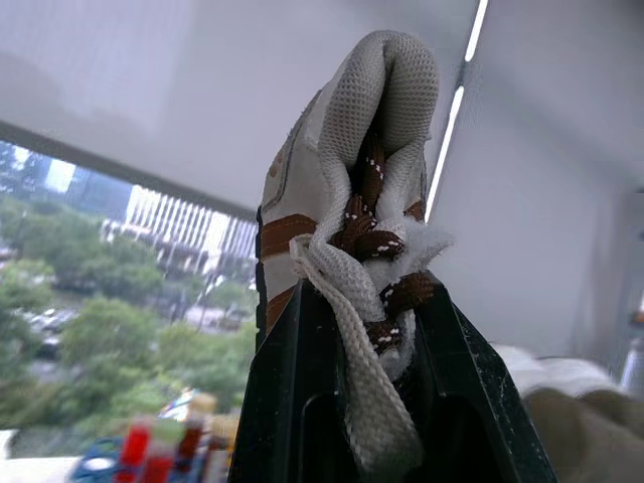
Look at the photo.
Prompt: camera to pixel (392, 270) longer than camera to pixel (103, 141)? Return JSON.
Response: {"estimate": false}

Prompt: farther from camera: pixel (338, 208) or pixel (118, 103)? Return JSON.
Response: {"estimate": "pixel (118, 103)"}

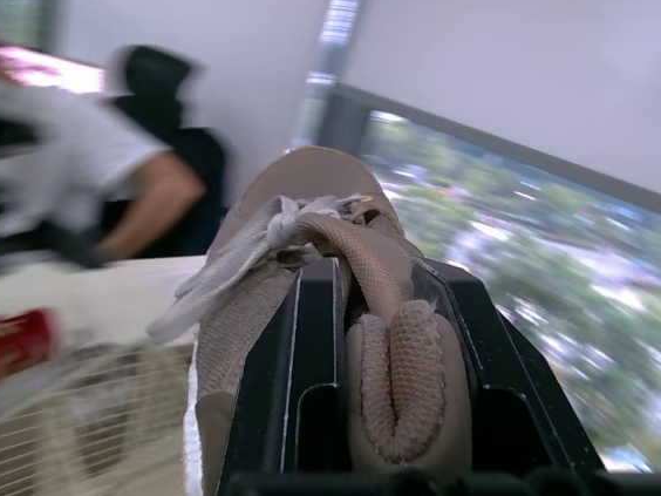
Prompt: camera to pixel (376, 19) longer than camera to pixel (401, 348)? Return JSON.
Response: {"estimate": true}

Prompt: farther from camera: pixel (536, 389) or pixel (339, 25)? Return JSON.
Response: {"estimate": "pixel (339, 25)"}

